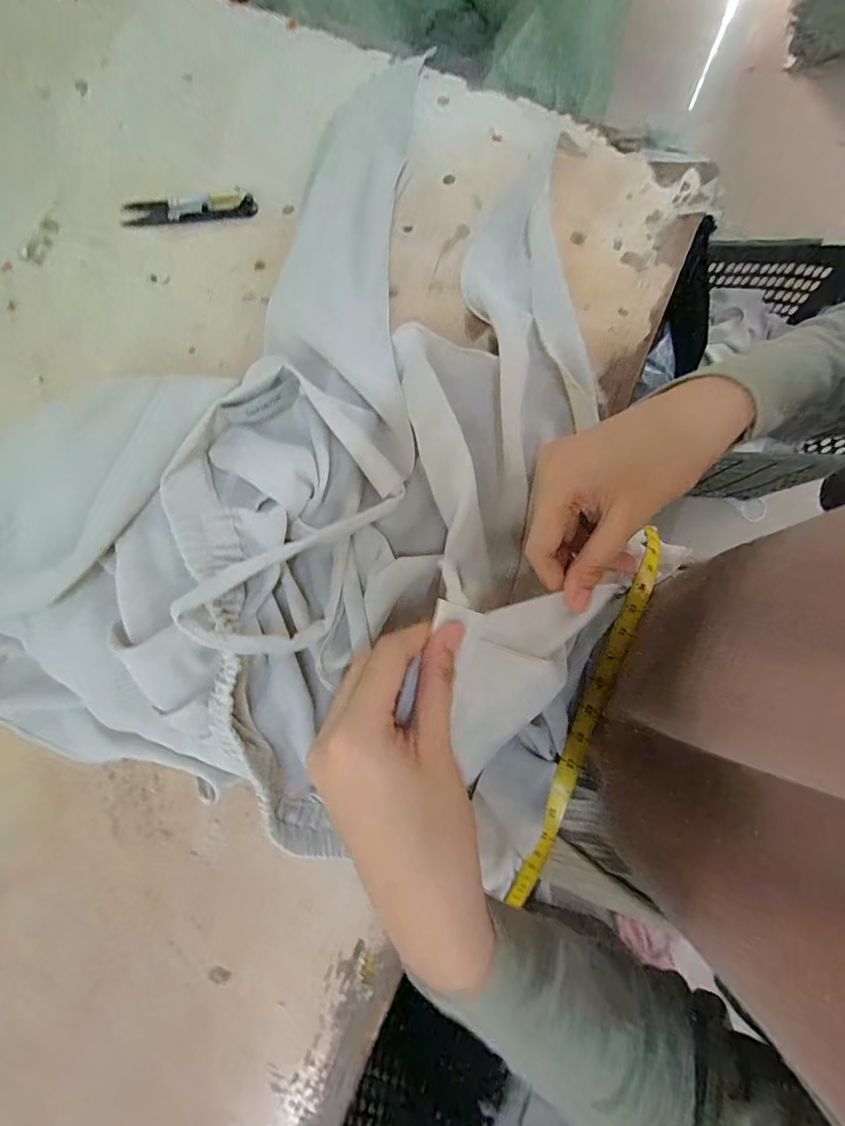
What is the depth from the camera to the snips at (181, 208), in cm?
35.2
